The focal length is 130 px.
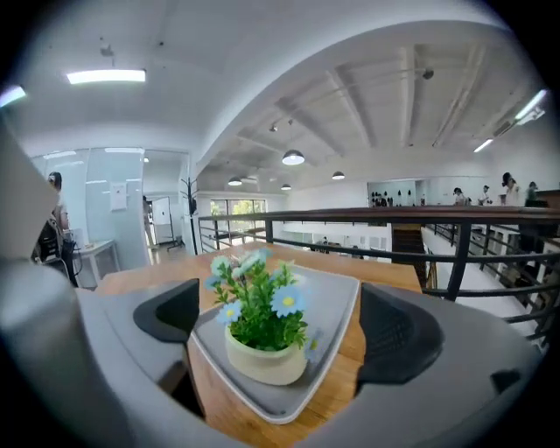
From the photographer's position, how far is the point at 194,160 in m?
2.446

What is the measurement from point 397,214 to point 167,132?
3779 mm

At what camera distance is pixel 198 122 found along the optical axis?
2.372m

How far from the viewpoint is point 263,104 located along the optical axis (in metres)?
1.184

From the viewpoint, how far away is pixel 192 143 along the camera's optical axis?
7.812 feet

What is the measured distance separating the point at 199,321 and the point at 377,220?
0.827 m

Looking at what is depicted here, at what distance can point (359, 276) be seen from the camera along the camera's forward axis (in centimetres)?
41.6

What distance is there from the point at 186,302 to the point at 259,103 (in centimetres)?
174.1

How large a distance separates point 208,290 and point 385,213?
0.851 m

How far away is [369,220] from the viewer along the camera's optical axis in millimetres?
632

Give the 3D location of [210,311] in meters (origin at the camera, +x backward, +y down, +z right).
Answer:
(-0.250, 0.211, -0.156)

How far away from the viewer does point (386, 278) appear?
36.8cm

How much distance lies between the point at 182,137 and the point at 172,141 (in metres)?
0.226

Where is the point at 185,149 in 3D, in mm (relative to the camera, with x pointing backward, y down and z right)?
(-2300, -1541, -1981)

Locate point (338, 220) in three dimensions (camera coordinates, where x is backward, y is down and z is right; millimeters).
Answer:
(-759, -4, 364)

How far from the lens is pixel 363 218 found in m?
0.649

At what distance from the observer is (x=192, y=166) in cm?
242.6
